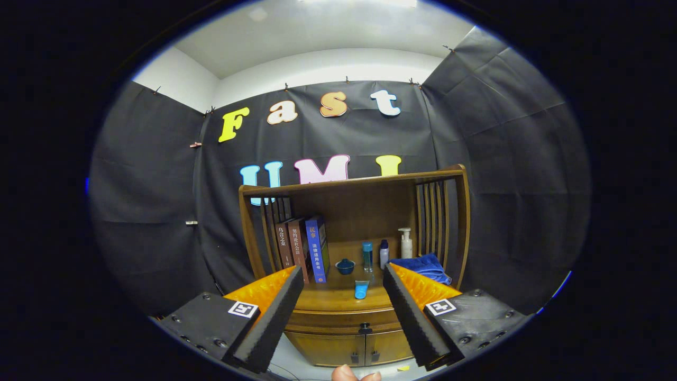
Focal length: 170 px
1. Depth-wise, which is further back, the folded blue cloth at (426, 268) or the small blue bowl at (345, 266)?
the small blue bowl
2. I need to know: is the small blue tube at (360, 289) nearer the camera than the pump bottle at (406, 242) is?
yes
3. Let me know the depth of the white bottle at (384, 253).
59.7cm
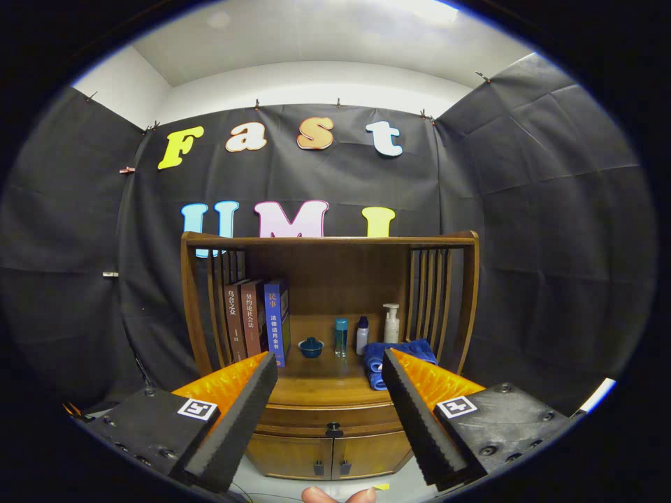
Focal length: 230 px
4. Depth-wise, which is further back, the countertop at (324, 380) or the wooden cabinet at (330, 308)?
the wooden cabinet
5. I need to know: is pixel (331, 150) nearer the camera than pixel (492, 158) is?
no
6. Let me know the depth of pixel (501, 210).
80.2cm
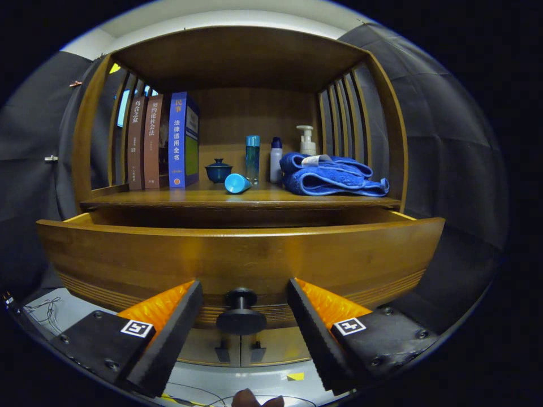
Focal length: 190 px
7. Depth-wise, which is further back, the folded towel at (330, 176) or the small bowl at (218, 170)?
the small bowl
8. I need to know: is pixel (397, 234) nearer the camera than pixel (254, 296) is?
no
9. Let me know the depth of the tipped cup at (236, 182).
28.6cm
